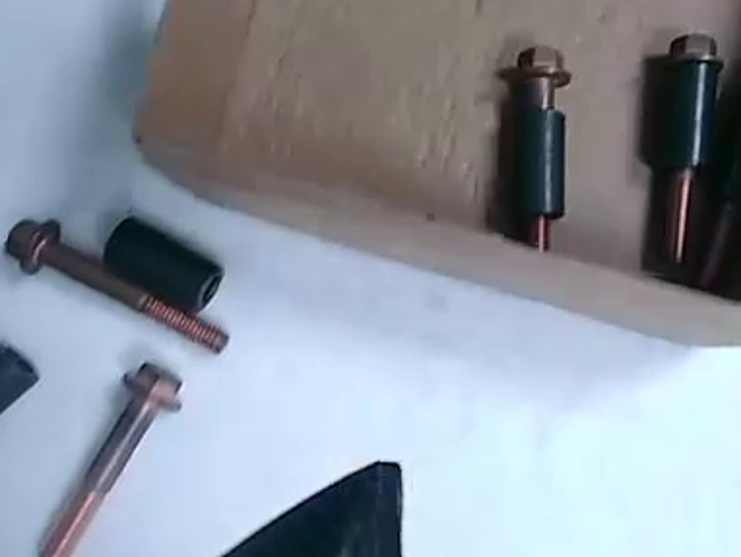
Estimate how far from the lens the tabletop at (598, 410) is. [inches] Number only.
11.8

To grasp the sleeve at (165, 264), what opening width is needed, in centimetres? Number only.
1.9

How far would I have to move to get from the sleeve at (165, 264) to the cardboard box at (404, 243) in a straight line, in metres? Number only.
0.077

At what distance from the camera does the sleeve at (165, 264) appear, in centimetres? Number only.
27.6

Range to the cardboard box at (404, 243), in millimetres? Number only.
264

